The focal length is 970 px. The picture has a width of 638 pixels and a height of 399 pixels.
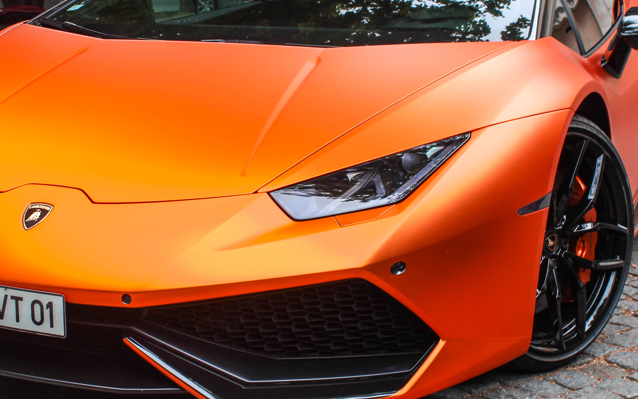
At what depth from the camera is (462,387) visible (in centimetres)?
285

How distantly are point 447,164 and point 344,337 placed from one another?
1.62 feet

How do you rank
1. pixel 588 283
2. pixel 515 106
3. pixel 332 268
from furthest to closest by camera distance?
pixel 588 283, pixel 515 106, pixel 332 268

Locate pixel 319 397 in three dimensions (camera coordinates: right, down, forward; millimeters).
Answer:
(0, 467, 2310)

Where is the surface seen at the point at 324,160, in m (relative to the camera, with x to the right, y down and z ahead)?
(0.01, -0.09, 2.40)

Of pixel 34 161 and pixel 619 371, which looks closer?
pixel 34 161

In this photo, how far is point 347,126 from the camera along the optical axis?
250 cm

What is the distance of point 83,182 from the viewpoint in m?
2.44

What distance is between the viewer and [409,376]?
7.70ft

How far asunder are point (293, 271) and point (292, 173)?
0.28m

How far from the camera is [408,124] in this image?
2.48 meters

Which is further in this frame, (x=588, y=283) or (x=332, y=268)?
(x=588, y=283)

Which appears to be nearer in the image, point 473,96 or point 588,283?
point 473,96

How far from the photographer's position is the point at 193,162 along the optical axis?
96.2 inches

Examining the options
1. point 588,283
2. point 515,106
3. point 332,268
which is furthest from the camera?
point 588,283

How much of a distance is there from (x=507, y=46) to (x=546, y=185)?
1.56ft

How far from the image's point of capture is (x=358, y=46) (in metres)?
2.90

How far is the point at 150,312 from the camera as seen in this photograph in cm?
227

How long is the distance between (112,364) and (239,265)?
1.46ft

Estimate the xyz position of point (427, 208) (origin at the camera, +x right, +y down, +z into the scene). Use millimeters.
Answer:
(257, 21, 2334)

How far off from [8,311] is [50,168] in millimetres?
391

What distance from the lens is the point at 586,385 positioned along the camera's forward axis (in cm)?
291

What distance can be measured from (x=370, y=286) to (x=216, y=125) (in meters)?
0.63
